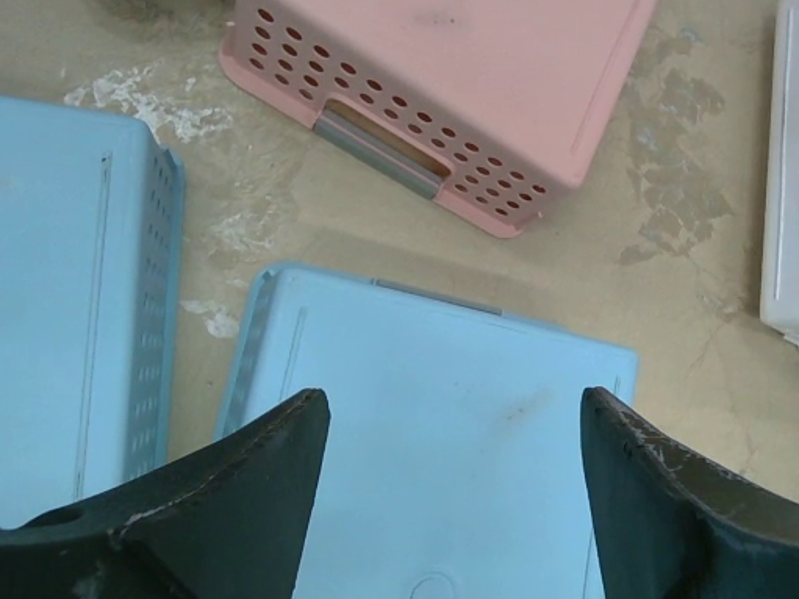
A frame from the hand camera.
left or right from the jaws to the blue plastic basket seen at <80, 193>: left
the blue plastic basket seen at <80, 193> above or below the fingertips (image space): above
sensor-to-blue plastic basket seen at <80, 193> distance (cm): 23.2
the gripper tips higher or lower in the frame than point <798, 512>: higher
